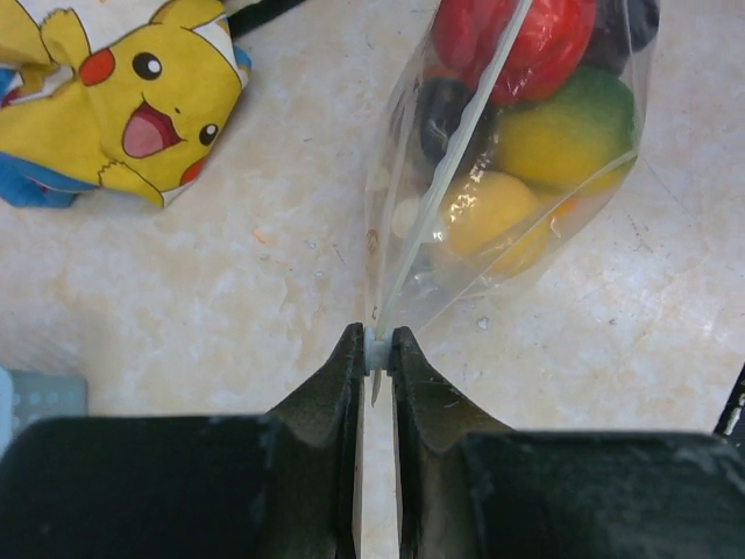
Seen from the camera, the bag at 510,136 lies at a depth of 18.9 cm.
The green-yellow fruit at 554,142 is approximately 3.9 cm in width.
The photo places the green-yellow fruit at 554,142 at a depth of 19.1 cm.
